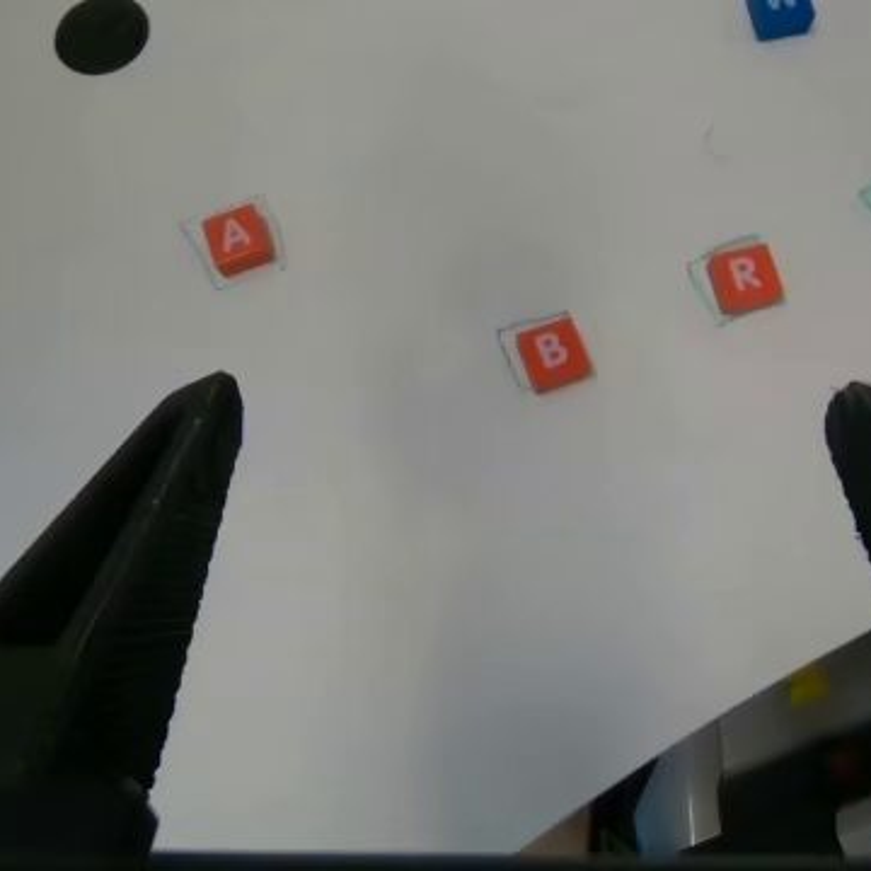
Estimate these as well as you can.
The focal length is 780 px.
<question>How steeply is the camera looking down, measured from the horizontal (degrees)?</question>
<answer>About 75 degrees.</answer>
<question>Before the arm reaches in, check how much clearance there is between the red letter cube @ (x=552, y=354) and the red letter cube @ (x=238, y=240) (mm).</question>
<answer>About 140 millimeters.</answer>
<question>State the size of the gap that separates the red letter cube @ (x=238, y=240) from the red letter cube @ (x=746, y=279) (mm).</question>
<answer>About 229 millimeters.</answer>
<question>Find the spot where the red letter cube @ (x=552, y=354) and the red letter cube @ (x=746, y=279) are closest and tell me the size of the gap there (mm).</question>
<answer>About 76 millimeters.</answer>
